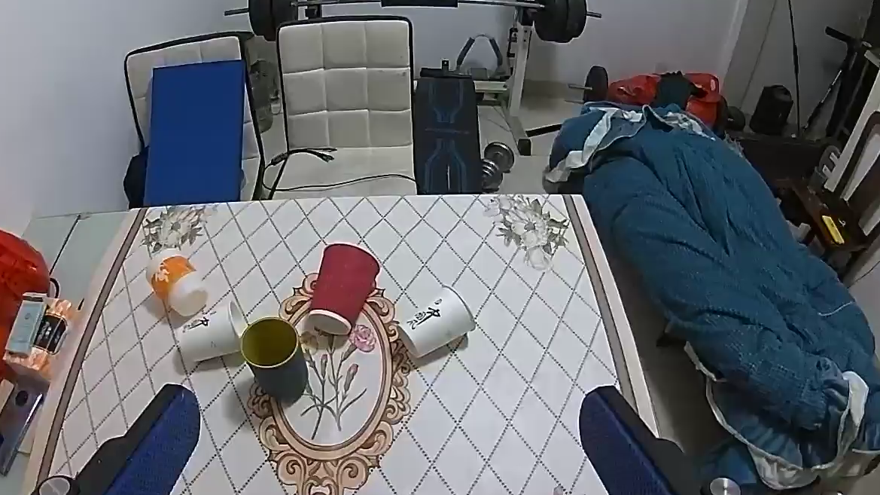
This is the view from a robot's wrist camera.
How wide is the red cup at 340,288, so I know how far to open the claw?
0.075 m
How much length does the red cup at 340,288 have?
0.129 m
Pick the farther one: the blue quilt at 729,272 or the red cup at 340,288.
the blue quilt
